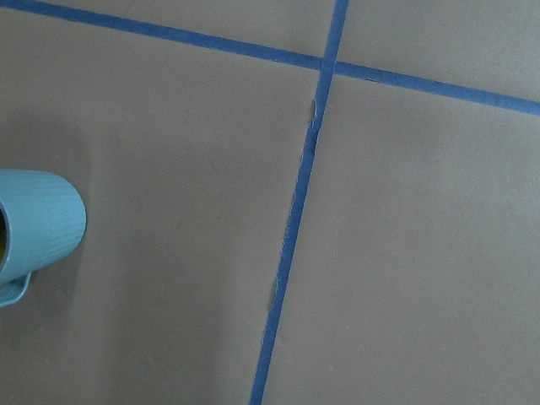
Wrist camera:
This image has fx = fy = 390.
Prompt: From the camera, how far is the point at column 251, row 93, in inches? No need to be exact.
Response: Its depth is about 12 inches.

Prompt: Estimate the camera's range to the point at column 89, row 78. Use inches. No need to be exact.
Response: 13 inches.

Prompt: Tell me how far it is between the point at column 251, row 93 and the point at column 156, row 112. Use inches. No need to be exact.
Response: Straight line: 3 inches.

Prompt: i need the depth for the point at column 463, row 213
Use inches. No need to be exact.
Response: Around 13 inches.

